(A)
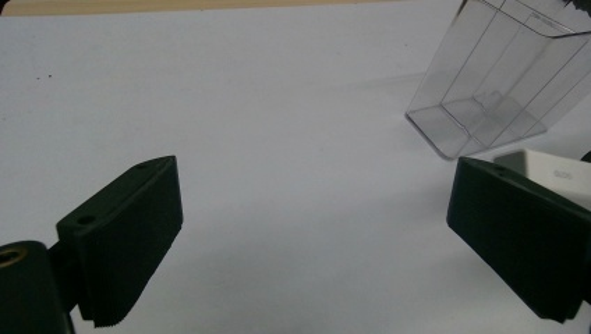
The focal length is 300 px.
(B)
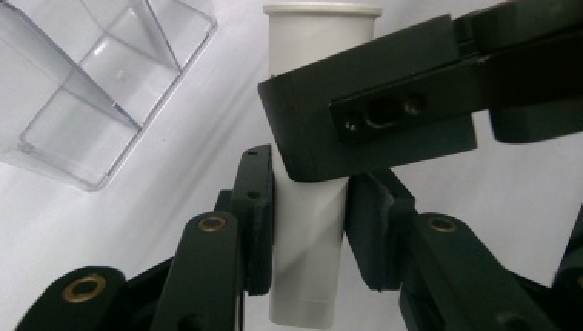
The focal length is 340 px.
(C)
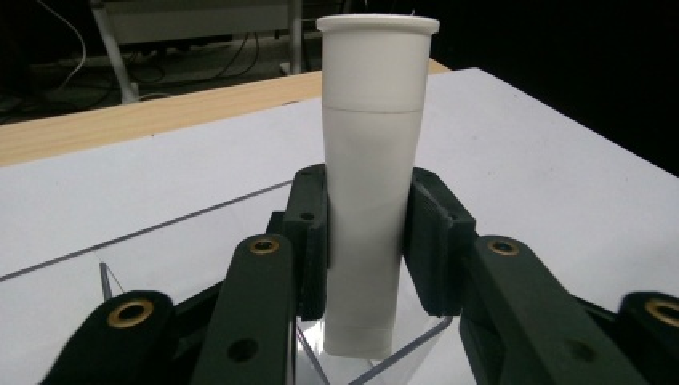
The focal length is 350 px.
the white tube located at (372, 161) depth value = 9 cm
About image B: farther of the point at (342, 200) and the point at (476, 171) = the point at (476, 171)
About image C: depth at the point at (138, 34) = 128 cm
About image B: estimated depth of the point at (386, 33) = 21 cm
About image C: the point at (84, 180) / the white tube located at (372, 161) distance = 25 cm
